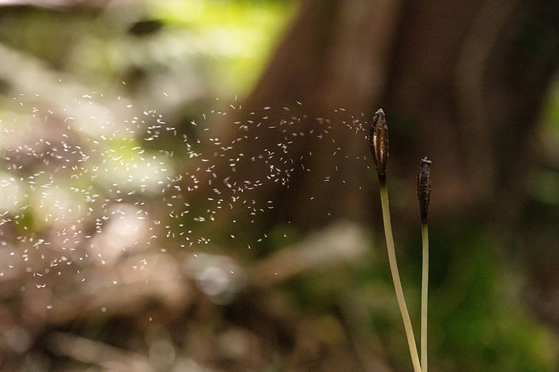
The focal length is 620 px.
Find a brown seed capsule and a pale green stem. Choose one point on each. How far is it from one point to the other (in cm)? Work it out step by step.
Brown seed capsule: pixel (379, 142), depth ~ 19.0 cm
Pale green stem: pixel (424, 298), depth ~ 21.0 cm
Gap across the image ~ 5.5 cm
Depth gap = 21.0 - 19.0 = 2.0 cm
Total distance = sqrt(gap across the image**2 + depth gap**2) = sqrt(5.5**2 + 2.0**2) = 5.9 cm
